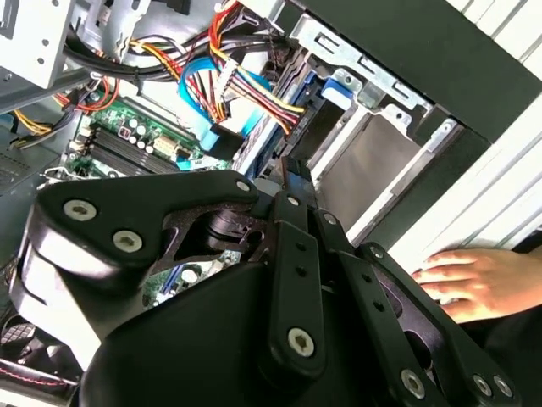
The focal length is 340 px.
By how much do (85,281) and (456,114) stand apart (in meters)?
0.180

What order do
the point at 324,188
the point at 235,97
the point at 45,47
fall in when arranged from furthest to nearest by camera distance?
the point at 324,188
the point at 235,97
the point at 45,47

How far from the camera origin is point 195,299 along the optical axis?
72mm

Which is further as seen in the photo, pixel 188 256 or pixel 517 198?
pixel 517 198

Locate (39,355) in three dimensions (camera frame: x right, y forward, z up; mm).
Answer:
(-228, 328, -152)

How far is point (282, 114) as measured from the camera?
188mm

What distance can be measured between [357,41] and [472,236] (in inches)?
13.94

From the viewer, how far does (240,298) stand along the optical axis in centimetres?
7.8

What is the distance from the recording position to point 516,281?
1.291ft

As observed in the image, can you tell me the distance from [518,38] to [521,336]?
17.80 inches

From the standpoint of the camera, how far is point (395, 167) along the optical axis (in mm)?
242

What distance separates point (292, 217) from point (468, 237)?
0.385 m

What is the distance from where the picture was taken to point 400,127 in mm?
192

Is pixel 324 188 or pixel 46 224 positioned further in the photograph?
pixel 324 188

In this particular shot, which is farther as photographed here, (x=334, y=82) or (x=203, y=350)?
(x=334, y=82)

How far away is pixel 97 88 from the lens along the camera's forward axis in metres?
0.317

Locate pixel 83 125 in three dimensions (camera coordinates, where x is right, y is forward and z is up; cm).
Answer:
(-18.2, 32.4, 7.4)

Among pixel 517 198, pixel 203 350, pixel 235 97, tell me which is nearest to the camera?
pixel 203 350

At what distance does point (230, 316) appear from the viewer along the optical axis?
0.236 feet

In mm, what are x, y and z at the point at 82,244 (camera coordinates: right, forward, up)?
(-36, 64, -8)

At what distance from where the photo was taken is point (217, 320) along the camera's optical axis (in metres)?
0.070

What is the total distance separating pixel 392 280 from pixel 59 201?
0.098m

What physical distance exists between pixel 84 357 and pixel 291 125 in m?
0.152
